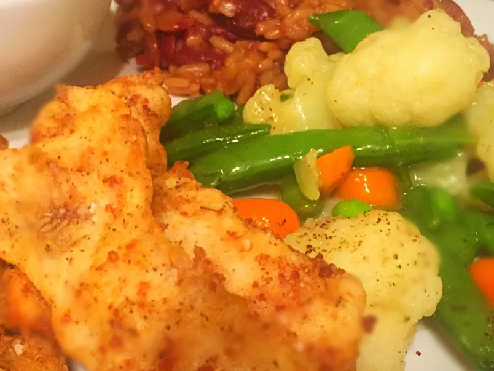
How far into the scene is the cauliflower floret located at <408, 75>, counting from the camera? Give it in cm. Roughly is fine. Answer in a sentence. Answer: The estimated depth of the cauliflower floret located at <408, 75> from the camera is 20 cm.
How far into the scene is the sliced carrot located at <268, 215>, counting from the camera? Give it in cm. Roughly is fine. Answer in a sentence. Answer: The estimated depth of the sliced carrot located at <268, 215> from the camera is 20 cm.
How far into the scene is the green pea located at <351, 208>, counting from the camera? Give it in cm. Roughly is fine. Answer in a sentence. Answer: The estimated depth of the green pea located at <351, 208> from the camera is 20 cm.
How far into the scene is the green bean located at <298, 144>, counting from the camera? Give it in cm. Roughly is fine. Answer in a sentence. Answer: The estimated depth of the green bean located at <298, 144> from the camera is 21 cm.
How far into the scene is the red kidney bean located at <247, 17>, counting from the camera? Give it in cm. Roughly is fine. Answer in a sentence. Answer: The estimated depth of the red kidney bean located at <247, 17> from the camera is 24 cm.
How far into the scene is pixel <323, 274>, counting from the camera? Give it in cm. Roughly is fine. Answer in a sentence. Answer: The estimated depth of pixel <323, 274> from the camera is 16 cm.
